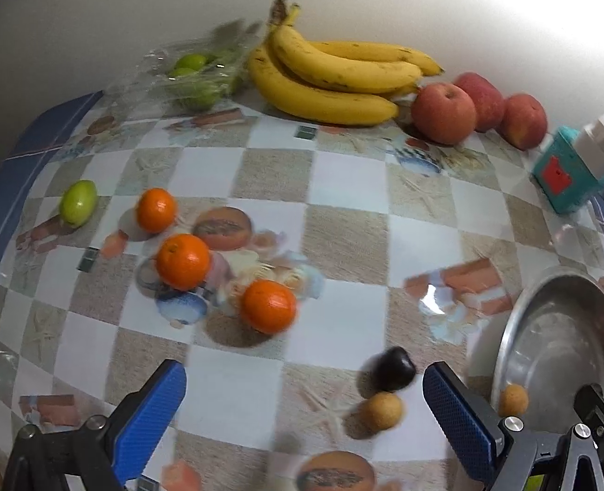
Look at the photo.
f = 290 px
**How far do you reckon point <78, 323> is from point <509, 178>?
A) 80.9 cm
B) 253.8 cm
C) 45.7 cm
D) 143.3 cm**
C) 45.7 cm

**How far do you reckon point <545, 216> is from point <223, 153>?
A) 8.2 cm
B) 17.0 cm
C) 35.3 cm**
C) 35.3 cm

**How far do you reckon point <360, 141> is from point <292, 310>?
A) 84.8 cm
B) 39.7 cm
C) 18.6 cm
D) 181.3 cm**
C) 18.6 cm

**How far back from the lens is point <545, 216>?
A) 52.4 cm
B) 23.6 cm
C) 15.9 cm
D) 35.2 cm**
B) 23.6 cm

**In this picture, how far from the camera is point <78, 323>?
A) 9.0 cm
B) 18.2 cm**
B) 18.2 cm

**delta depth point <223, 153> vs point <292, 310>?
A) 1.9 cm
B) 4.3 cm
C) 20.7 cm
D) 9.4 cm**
D) 9.4 cm

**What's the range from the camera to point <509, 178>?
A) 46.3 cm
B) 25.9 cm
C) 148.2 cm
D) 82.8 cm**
B) 25.9 cm

